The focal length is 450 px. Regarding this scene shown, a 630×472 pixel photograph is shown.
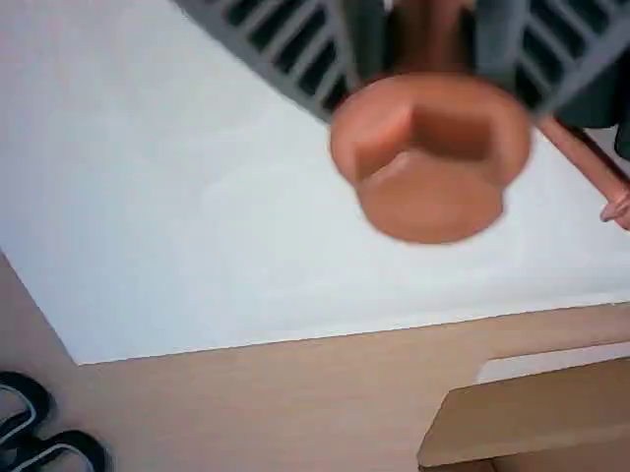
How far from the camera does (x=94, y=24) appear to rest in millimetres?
206

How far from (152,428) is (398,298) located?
0.474 ft

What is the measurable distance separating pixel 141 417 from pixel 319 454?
99mm

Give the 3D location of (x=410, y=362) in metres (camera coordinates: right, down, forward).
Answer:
(0.058, 0.072, 0.244)

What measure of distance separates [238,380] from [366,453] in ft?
0.278

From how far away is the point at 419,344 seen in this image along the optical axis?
0.790 feet

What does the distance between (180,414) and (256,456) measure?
0.154 ft

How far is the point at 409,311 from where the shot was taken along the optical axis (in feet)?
0.776

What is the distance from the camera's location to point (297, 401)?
259 millimetres

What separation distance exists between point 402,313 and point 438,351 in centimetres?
2.9

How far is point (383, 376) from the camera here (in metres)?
0.249

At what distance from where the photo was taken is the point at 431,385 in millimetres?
247

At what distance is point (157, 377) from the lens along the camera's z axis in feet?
0.800

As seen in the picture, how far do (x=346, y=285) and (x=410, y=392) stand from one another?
2.86 inches

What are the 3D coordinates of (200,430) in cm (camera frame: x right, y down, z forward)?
(-5.6, 10.7, 24.0)

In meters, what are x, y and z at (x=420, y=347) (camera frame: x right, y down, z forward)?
(0.063, 0.063, 0.241)

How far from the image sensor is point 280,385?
259 mm

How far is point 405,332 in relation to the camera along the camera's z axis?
240 mm
